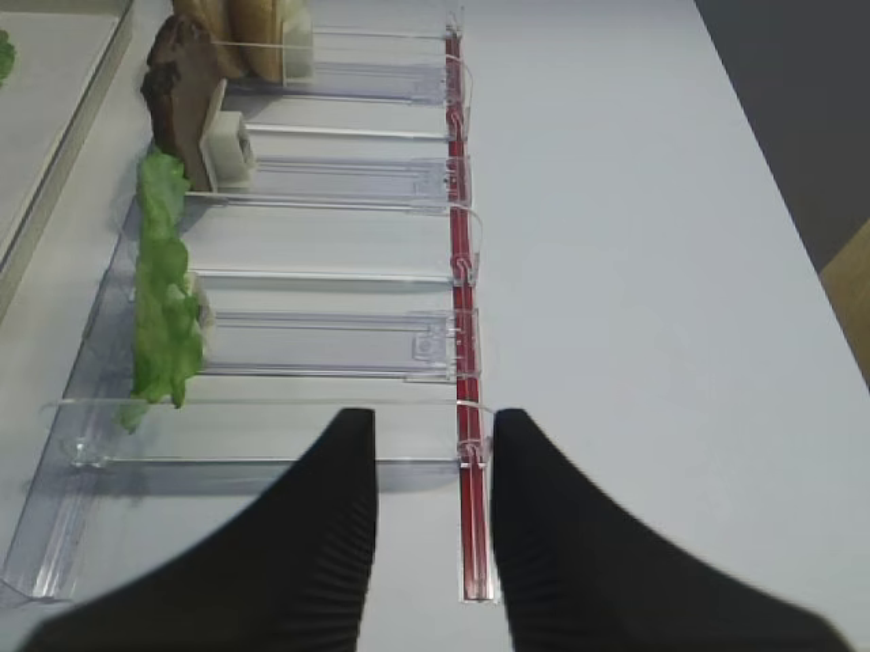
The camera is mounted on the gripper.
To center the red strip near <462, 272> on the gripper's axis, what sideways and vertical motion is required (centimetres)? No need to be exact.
2 centimetres to the right; 5 centimetres down.

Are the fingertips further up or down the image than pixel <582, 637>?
Up.

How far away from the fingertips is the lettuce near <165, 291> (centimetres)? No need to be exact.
15 centimetres.

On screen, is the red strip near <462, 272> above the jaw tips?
Yes.

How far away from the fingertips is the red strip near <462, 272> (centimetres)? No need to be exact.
24 centimetres.

